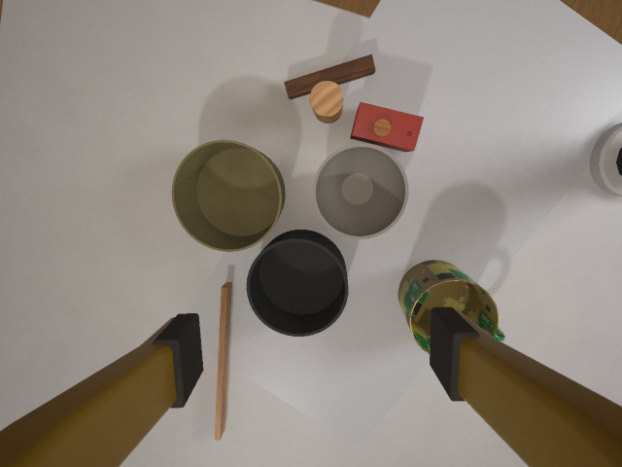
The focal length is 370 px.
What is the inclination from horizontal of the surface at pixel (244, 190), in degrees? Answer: 0°
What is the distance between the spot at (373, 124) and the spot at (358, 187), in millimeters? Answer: 89 mm
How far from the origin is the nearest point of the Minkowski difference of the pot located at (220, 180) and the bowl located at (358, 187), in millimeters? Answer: 35 mm
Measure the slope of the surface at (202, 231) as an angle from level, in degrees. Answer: 86°
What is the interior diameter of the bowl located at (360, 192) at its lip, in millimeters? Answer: 101 mm
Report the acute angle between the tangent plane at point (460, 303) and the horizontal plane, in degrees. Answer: 1°
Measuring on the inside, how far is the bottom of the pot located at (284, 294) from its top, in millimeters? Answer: 57 mm
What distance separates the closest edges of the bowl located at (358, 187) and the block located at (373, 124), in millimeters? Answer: 5 mm
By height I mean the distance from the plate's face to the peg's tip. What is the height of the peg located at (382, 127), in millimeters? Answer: 6 mm
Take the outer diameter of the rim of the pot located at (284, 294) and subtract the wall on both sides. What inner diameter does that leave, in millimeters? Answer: 114 mm
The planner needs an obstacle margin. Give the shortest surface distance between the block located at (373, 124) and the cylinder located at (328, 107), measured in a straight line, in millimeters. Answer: 17 mm
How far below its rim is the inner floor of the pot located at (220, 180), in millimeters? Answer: 59 mm
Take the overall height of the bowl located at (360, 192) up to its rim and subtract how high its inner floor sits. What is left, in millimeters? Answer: 55 mm
